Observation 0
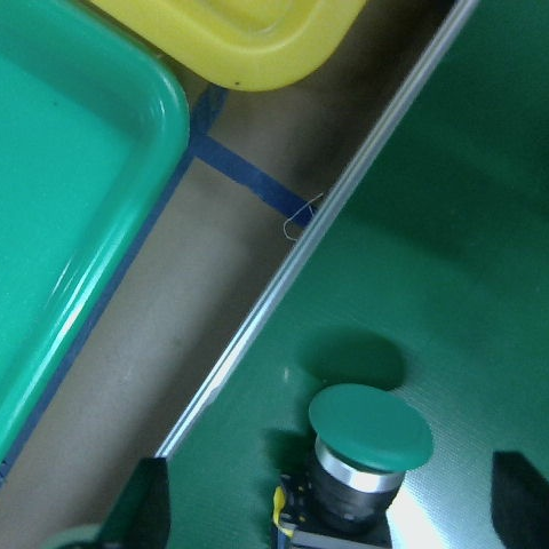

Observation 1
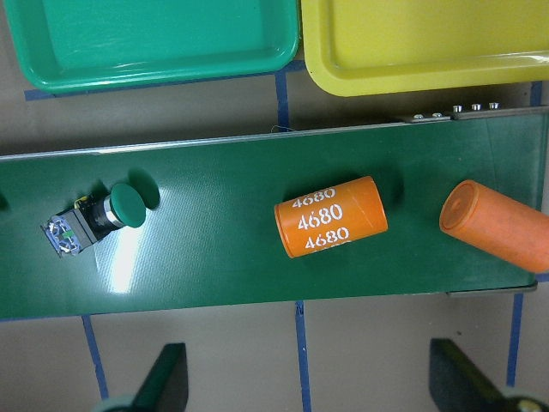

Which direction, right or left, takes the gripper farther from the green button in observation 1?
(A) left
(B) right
B
